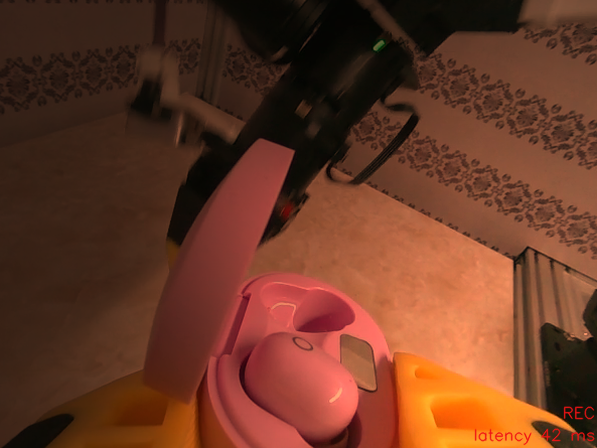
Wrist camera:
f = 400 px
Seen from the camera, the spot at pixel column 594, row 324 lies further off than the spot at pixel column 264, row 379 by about 0.356m.
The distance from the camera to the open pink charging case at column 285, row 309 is 0.102m.
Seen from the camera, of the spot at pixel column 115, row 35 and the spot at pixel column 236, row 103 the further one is the spot at pixel column 236, row 103.
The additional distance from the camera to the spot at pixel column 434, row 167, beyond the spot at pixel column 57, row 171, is 0.228m.
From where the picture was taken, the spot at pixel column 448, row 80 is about 0.667m away.
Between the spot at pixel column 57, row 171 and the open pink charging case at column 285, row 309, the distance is 0.523m.
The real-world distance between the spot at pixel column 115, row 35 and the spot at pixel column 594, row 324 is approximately 0.751m.
